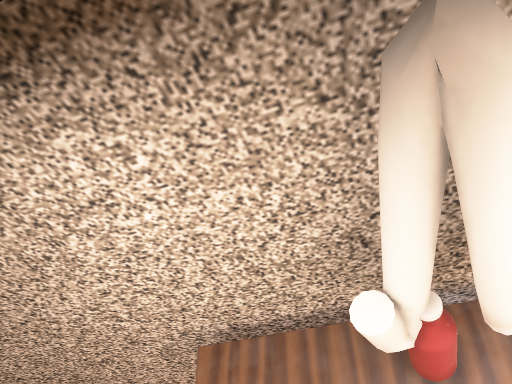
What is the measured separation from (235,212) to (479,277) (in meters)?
0.353

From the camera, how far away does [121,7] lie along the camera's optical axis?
1.316ft

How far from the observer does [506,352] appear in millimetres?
714

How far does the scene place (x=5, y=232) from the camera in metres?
0.676

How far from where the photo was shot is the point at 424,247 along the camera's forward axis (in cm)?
44.9

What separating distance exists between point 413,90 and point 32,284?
0.813 metres

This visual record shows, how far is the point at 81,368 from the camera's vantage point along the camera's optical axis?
1.177 m

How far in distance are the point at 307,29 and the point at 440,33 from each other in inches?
7.95

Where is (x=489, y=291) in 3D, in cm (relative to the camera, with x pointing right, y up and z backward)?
(27.3, -11.6, -46.5)

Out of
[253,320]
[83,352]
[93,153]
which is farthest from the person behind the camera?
[83,352]

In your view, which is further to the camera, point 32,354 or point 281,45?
point 32,354

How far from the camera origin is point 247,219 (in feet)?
2.173

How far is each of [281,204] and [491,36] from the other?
42.1 cm

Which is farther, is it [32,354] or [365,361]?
[32,354]

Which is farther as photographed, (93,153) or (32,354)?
(32,354)

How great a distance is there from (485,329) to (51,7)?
85.1 centimetres

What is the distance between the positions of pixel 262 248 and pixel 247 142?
0.839 ft

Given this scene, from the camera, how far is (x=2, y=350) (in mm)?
1062

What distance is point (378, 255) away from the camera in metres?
0.752

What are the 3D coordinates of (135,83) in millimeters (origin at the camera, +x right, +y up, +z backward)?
(-141, 127, -466)

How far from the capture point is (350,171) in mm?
583

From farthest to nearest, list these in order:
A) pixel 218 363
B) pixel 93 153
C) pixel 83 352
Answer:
pixel 83 352 > pixel 218 363 > pixel 93 153

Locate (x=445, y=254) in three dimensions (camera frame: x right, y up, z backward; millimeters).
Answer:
(359, -118, -754)
